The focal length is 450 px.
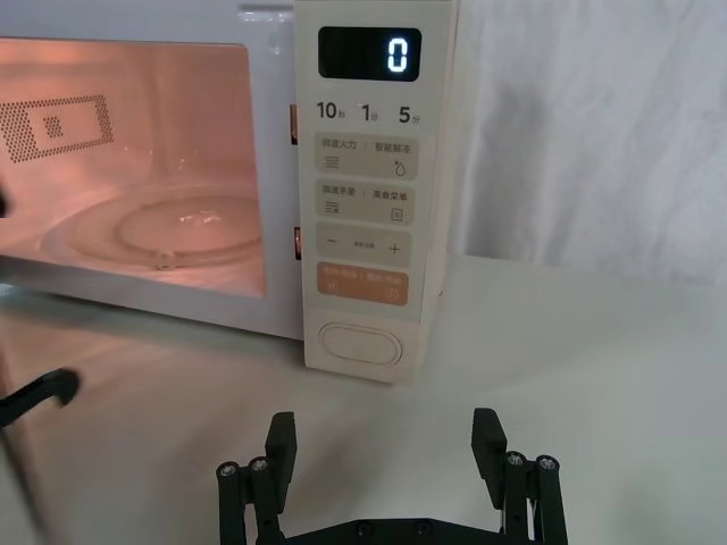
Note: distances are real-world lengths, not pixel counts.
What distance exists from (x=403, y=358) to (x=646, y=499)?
0.523 ft

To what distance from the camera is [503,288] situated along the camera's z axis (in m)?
0.467

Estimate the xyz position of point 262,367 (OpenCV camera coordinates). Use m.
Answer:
(-0.076, 0.070, 0.341)

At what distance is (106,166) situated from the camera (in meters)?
0.532

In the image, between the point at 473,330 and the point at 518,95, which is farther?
the point at 518,95

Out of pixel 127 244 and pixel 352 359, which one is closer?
pixel 352 359

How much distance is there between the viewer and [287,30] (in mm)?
229

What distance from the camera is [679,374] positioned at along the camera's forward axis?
351mm

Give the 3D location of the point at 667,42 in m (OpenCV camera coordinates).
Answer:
(0.329, -0.251, 0.478)

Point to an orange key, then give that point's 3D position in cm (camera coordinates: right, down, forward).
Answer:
(362, 284), at (0.0, 0.6, 28.1)

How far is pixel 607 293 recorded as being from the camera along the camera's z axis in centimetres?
46.4

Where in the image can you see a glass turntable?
(172, 227)

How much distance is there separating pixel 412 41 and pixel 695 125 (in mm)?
454

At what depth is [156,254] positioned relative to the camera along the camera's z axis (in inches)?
15.83

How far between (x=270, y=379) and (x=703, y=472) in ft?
0.932

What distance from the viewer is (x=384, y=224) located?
26.1 centimetres

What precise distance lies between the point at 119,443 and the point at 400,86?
26.5 centimetres

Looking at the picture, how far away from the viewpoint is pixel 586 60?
50.5 cm

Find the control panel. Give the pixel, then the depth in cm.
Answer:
(362, 342), 30.1 cm

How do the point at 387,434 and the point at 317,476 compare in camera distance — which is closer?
the point at 317,476
